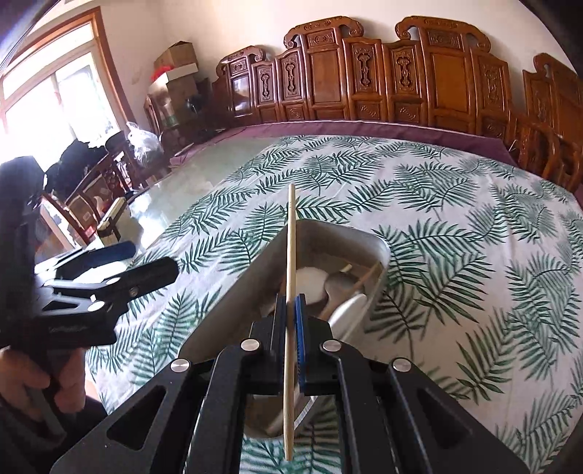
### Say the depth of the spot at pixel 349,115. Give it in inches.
42.1 in

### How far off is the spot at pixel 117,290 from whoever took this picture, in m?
0.091 m

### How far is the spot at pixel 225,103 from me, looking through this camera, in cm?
150.9 cm

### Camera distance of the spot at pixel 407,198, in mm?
321 mm

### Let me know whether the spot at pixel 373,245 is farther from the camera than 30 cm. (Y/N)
N

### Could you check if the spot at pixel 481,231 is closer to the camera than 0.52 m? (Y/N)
Y

